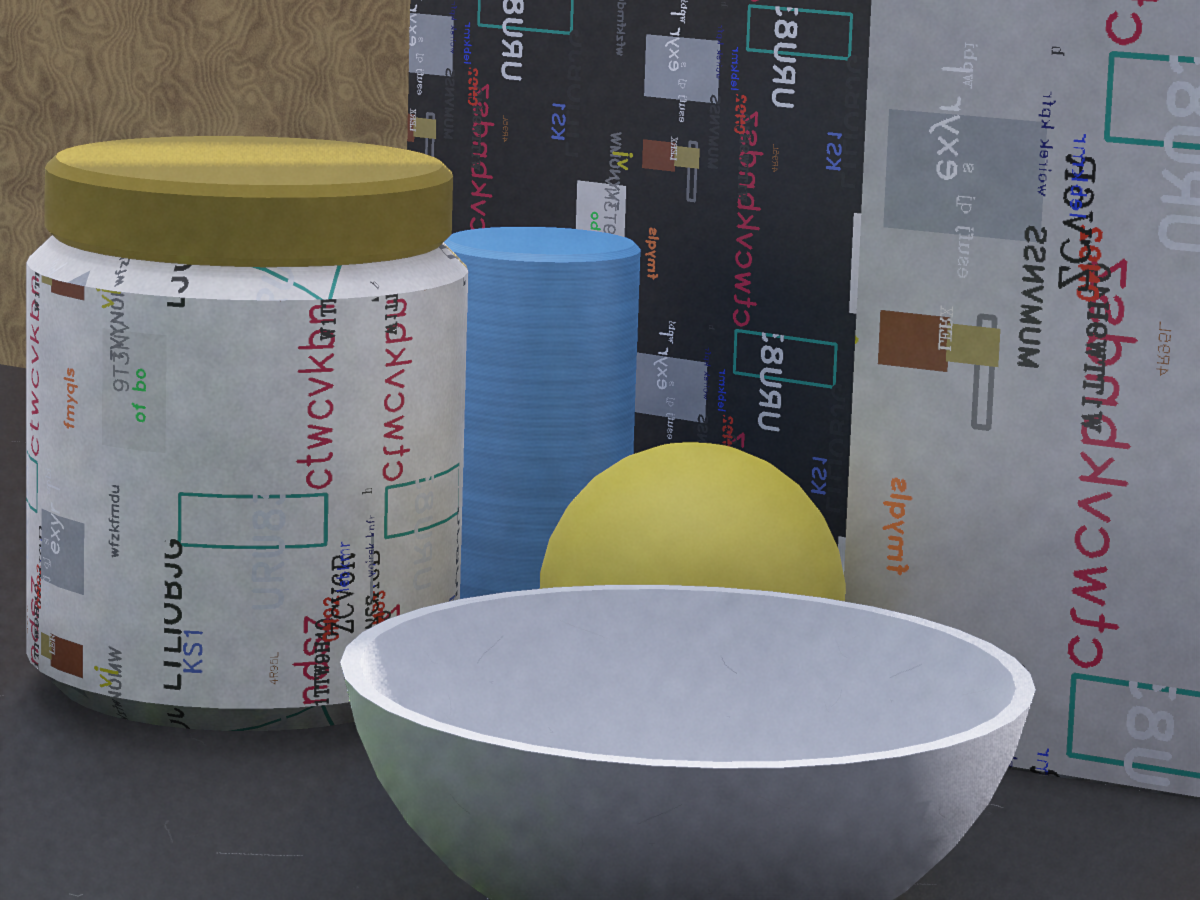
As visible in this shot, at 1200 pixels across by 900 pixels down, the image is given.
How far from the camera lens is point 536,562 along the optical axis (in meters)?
0.74

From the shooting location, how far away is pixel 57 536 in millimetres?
671

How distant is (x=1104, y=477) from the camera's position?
64.3 centimetres

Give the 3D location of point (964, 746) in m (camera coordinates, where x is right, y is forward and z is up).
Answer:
(0.054, 0.535, -0.044)

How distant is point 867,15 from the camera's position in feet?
2.47

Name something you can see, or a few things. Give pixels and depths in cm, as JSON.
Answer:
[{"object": "jar", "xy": [238, 421], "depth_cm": 65.1}]

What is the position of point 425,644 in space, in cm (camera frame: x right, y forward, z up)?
(-2.9, 59.7, -3.2)

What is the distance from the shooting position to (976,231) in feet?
2.12

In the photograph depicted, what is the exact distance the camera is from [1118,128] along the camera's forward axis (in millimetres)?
631

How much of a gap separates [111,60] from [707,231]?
21.48 inches

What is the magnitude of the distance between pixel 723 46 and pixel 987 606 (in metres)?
0.17

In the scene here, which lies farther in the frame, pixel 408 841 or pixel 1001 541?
pixel 1001 541

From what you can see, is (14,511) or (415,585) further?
(14,511)

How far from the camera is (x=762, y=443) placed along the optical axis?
30.86 inches

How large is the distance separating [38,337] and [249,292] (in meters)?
0.05

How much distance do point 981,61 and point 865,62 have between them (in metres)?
0.12

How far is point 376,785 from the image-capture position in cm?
63.9
